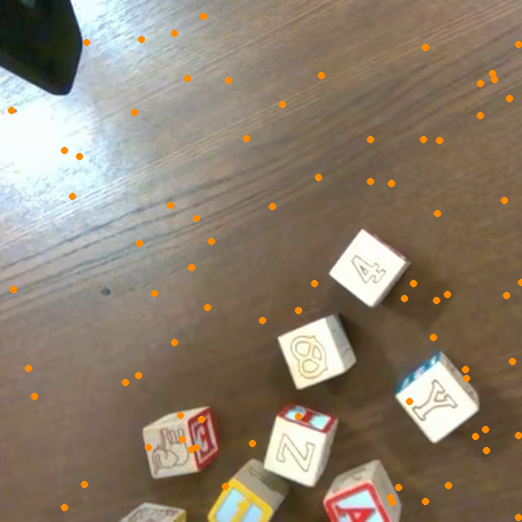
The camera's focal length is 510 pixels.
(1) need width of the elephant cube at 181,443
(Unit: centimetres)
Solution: 4.2 centimetres
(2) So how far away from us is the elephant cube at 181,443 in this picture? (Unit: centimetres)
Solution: 29.0 centimetres
